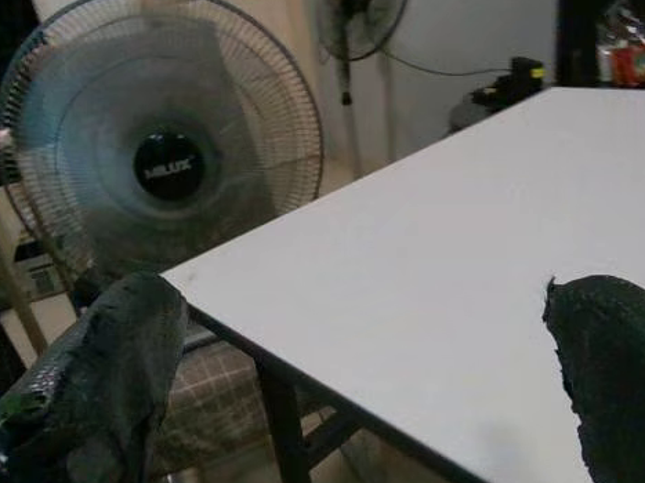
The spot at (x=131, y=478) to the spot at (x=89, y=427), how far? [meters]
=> Measured in 3D, the distance from the spot at (x=131, y=478) to the spot at (x=89, y=427) is 0.012 metres.
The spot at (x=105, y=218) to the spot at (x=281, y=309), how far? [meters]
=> Measured in 3D, the distance from the spot at (x=105, y=218) to the spot at (x=281, y=309) is 0.478 metres.
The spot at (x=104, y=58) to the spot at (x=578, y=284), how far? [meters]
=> Measured in 3D, the distance from the spot at (x=104, y=58) to the spot at (x=578, y=284) is 0.753 metres.
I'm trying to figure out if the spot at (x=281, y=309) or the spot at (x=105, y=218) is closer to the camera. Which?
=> In the depth comparison of the spot at (x=281, y=309) and the spot at (x=105, y=218), the closer one is the spot at (x=281, y=309).
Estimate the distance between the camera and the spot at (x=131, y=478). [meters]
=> The range from the camera to the spot at (x=131, y=478) is 0.073 metres.
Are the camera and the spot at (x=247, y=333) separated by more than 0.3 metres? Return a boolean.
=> true
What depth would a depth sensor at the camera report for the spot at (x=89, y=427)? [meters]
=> From where the picture was taken, the spot at (x=89, y=427) is about 0.066 metres away.
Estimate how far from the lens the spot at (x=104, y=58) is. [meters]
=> The range from the camera to the spot at (x=104, y=58) is 0.728 metres.
